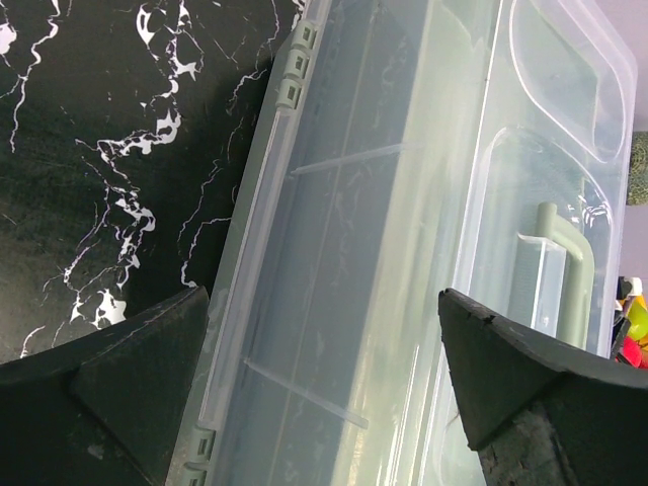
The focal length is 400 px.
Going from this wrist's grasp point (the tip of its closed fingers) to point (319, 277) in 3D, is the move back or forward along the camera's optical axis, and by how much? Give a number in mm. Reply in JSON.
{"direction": "forward", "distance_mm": 29}

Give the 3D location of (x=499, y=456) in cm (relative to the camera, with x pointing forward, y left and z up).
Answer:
(9.7, -4.3, -5.2)

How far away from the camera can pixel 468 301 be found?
0.126m

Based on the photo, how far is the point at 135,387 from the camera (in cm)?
9.4

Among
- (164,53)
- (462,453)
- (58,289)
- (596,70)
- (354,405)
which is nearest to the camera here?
(354,405)

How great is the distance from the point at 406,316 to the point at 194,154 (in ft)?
0.757

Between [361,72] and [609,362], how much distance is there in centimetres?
16.1

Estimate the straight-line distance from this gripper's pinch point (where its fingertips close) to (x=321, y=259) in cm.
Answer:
3.4

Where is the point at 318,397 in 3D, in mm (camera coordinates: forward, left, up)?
(160, 3, -61)

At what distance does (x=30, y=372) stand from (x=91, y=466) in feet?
0.077

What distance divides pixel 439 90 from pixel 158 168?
8.62 inches

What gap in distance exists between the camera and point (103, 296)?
27.6 centimetres

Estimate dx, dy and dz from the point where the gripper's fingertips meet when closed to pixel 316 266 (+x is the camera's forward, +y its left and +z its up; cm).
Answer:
(3.2, 0.2, 1.0)

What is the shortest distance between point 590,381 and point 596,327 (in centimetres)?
21.0

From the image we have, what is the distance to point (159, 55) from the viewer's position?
0.973 feet

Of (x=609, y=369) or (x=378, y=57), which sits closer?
(x=609, y=369)

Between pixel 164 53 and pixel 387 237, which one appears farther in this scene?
pixel 164 53

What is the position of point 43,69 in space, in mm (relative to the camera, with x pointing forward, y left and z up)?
(256, 185, 116)

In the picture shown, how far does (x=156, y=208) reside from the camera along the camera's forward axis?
0.295 m

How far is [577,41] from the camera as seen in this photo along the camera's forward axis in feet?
0.744

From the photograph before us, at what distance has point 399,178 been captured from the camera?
0.155 metres

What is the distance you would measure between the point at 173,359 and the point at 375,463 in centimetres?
8.5

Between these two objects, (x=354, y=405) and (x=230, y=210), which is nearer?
(x=354, y=405)

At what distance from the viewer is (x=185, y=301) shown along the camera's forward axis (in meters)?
0.127

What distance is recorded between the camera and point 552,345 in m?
0.091

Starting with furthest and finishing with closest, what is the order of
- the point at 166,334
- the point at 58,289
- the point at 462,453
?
1. the point at 58,289
2. the point at 462,453
3. the point at 166,334

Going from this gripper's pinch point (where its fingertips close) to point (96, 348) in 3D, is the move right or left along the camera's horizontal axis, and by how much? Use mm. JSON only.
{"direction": "left", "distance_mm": 48}
